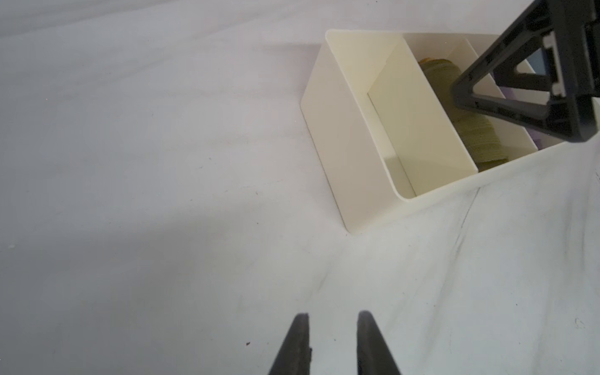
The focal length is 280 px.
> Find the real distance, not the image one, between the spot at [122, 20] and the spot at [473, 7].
Just about 46.1 centimetres.
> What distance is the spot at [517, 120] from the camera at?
I'd estimate 14.3 centimetres.
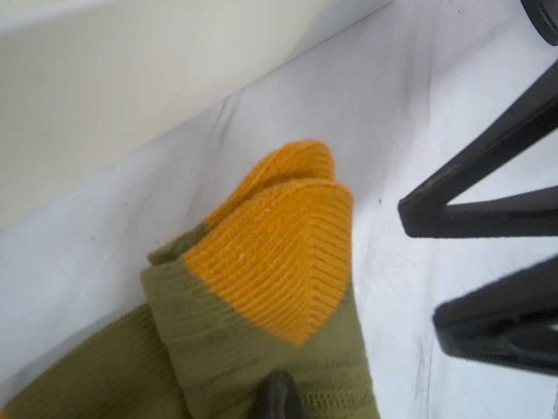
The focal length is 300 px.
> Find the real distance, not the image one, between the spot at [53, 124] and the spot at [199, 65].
Just about 4.4 centimetres.
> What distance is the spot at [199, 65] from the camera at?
I'd estimate 9.3 centimetres.
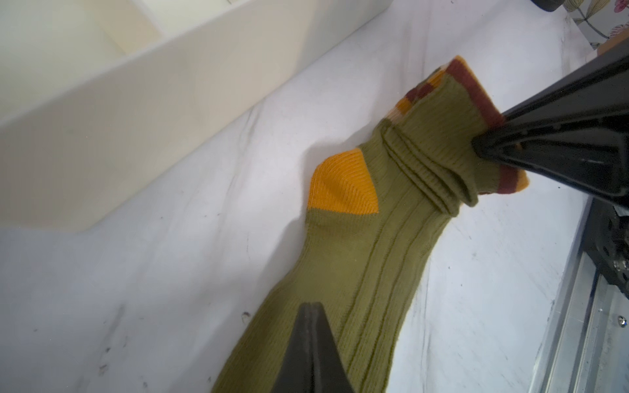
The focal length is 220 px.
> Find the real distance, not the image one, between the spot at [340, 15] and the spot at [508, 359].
Just about 26.1 centimetres.
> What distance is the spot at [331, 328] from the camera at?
I'd estimate 12.3 centimetres.
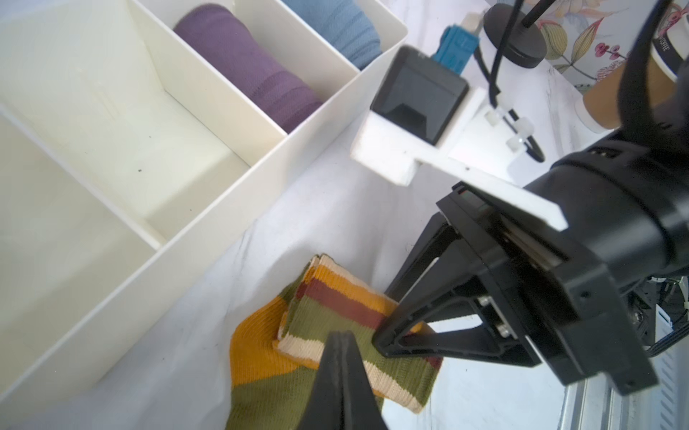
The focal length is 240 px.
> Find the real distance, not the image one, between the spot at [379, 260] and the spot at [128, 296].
Just about 15.0 centimetres.
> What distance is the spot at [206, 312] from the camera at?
I'd estimate 14.6 centimetres.
